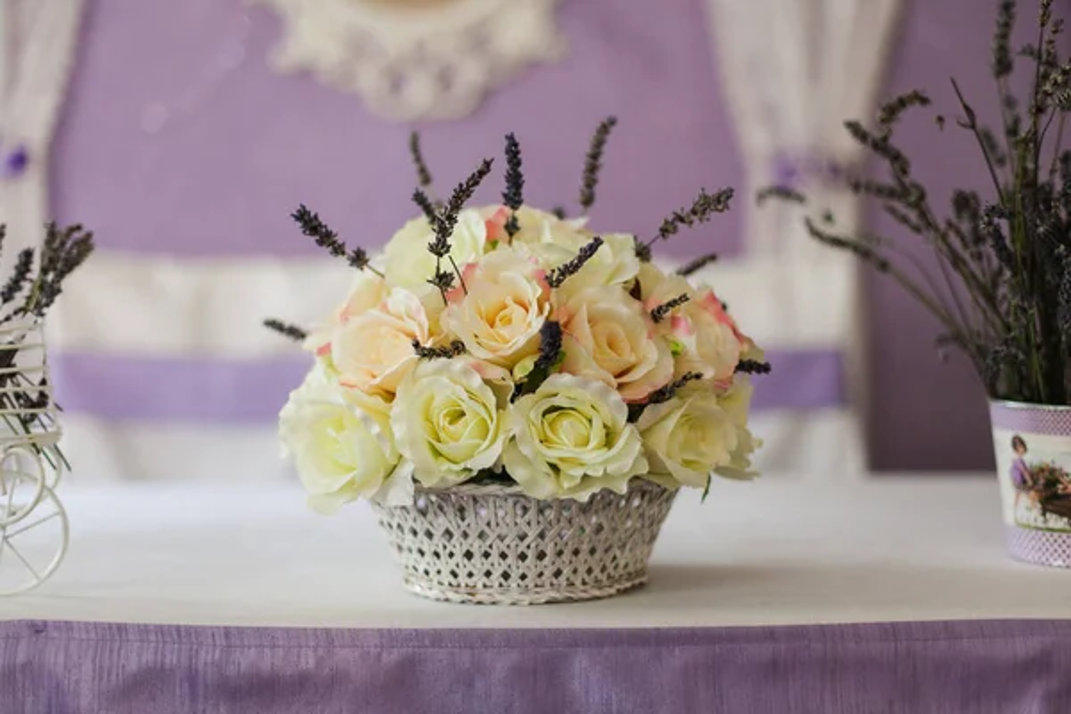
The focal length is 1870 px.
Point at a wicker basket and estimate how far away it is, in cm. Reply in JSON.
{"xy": [523, 543], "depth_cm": 124.7}
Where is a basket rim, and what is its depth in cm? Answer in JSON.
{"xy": [522, 493], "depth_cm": 122.8}
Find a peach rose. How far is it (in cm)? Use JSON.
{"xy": [498, 307], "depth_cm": 123.1}
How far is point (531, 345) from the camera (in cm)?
121.9
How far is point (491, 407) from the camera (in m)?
1.211
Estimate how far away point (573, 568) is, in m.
1.263
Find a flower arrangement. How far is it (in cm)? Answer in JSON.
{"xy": [520, 354], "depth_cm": 122.2}
